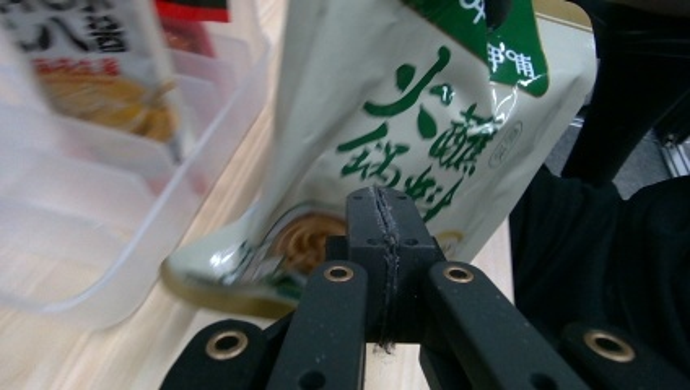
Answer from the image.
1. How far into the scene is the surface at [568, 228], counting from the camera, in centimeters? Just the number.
31.8
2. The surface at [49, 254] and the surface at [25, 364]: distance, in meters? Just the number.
0.059
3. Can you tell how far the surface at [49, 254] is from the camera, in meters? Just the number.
0.201
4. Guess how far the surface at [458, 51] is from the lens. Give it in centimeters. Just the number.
11.8
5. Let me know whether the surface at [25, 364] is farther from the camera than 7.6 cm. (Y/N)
Y
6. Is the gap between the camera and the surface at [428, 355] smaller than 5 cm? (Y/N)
N
